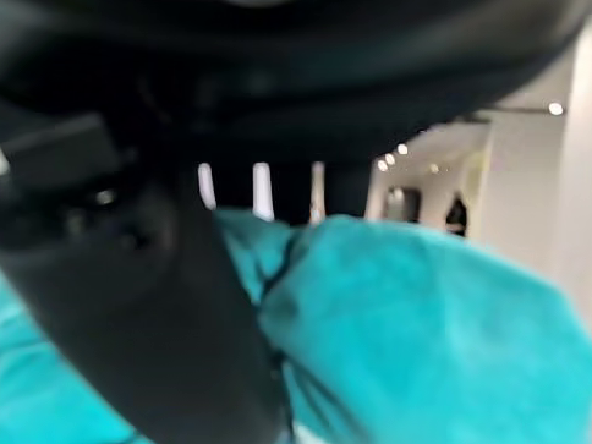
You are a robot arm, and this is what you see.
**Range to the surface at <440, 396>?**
roughly 73mm

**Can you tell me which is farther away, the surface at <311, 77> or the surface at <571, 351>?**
the surface at <571, 351>

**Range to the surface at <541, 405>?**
roughly 76mm

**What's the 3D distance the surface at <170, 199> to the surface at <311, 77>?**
roughly 29mm

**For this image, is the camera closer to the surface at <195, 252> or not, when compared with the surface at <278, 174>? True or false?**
true

